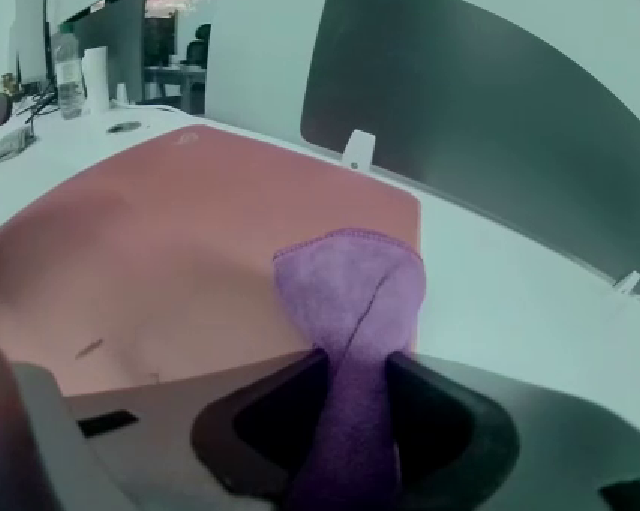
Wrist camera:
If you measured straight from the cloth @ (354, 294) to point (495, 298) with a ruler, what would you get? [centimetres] Best guess: 16.0 centimetres.
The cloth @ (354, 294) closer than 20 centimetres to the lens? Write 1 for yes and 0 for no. 1
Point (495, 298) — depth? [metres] The camera is 0.173 metres from point (495, 298).
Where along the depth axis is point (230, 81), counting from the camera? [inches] It's about 21.8 inches away.
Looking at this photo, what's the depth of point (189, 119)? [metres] Point (189, 119) sits about 0.371 metres away.
